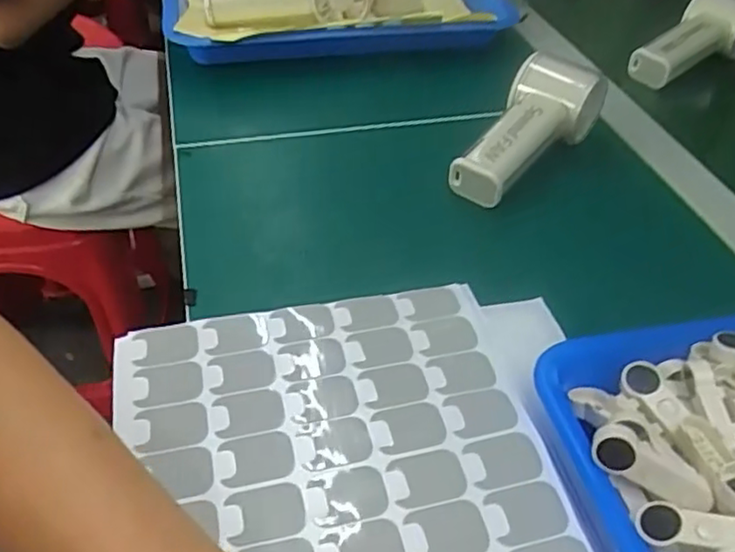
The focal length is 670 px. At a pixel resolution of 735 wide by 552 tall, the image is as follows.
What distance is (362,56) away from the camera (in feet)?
2.049

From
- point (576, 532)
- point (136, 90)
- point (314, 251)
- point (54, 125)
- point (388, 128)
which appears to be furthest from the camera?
point (136, 90)

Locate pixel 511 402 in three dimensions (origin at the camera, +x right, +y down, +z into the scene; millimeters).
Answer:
(72, 63, 335)

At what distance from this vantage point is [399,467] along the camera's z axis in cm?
30.8

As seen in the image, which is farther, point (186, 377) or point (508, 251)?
point (508, 251)

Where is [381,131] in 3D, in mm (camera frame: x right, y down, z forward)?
(11, -117, 541)

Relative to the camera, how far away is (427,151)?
571 millimetres

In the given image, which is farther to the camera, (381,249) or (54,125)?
(54,125)

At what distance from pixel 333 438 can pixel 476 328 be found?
106mm

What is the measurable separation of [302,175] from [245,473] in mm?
314

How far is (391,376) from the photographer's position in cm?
34.7

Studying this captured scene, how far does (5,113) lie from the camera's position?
0.778 meters

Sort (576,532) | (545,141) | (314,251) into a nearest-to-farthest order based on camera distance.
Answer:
(576,532) < (545,141) < (314,251)

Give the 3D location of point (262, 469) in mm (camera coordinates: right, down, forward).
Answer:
(-48, 89, 306)

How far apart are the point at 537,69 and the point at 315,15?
233 mm

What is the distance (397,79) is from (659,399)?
0.469 meters

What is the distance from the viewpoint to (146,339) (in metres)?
0.361

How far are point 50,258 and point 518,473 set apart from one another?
0.788 meters

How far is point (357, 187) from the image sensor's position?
0.600 m

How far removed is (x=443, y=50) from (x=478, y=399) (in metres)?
0.423

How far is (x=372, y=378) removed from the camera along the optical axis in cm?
34.7

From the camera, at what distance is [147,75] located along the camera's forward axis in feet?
3.456

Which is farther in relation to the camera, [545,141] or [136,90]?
[136,90]
